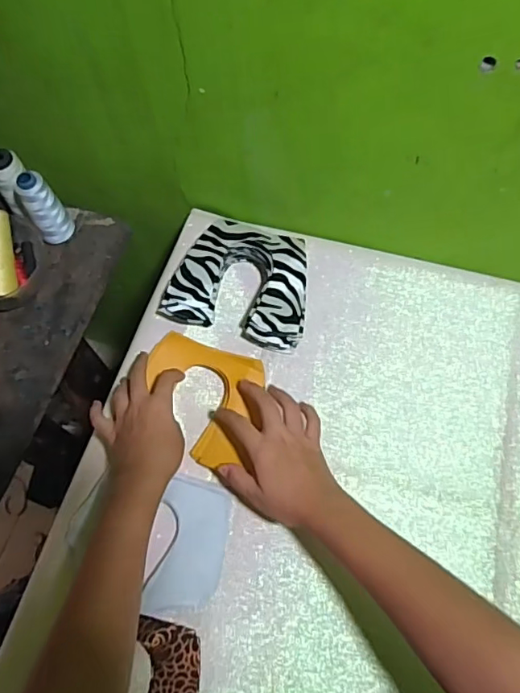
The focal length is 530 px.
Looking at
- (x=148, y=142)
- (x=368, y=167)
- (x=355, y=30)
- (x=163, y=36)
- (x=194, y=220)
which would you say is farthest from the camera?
(x=194, y=220)

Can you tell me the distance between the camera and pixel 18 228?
678 millimetres

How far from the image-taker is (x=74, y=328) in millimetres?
668

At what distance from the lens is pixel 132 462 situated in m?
0.51

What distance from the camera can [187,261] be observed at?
2.052 ft

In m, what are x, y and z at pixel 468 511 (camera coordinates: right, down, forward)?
(0.208, 0.162, 0.566)

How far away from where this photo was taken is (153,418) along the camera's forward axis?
522 millimetres

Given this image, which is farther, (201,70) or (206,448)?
(206,448)

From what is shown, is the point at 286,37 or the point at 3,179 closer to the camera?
the point at 286,37

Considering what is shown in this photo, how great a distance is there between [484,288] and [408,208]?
0.15 meters

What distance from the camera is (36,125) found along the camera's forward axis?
66.6 cm

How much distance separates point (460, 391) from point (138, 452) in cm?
35.7

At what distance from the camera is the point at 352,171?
1.866 ft

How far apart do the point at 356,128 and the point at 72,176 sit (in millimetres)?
435

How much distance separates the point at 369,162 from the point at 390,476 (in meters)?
0.33

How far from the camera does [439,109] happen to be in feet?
1.52

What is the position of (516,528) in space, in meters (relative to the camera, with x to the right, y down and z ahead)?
(0.252, 0.176, 0.560)

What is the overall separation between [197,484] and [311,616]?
0.534 ft

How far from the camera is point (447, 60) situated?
16.39 inches

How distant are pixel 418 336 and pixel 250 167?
282 millimetres

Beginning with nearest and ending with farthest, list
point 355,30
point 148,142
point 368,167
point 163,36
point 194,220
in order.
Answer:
point 355,30
point 163,36
point 368,167
point 148,142
point 194,220

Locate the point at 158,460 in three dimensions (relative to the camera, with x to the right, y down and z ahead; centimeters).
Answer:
(-9.5, 10.4, 50.7)
